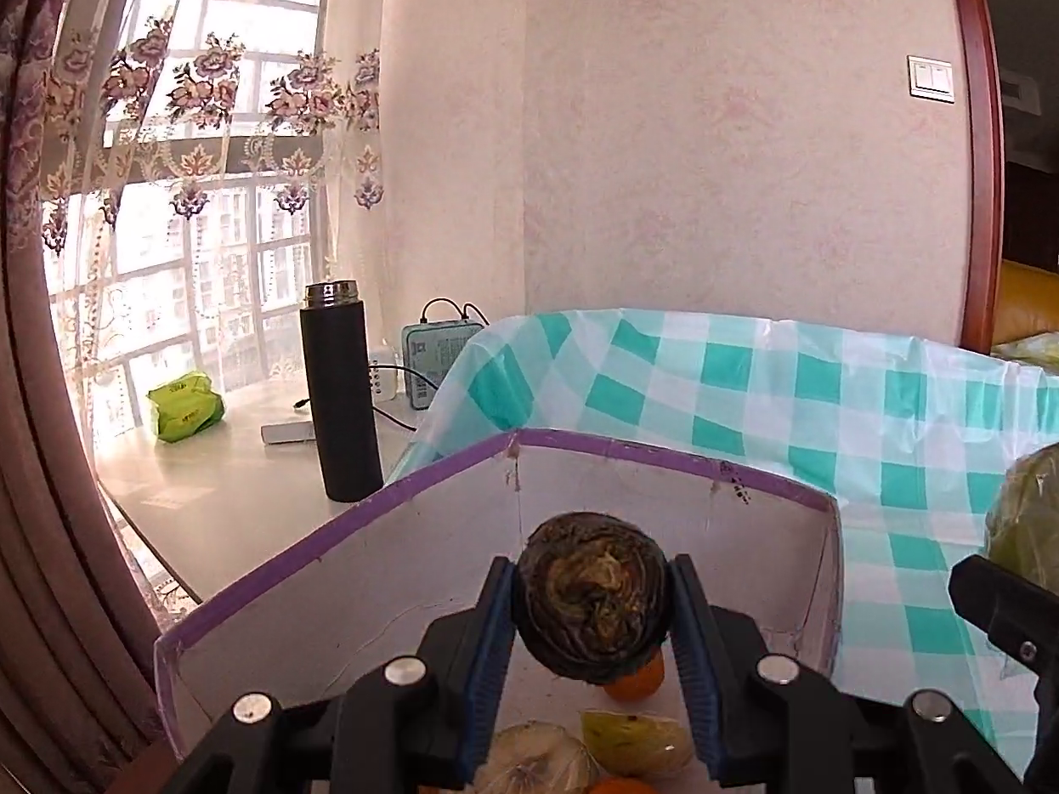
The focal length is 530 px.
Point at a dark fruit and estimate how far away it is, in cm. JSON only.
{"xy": [589, 611], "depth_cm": 10.6}
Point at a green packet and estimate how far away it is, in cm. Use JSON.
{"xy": [188, 404], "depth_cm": 65.3}
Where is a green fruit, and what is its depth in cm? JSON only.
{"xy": [637, 745], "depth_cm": 21.7}
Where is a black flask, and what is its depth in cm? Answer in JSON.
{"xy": [334, 312], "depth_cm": 42.8}
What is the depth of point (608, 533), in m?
0.12
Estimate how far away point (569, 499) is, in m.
0.40
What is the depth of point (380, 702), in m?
0.07
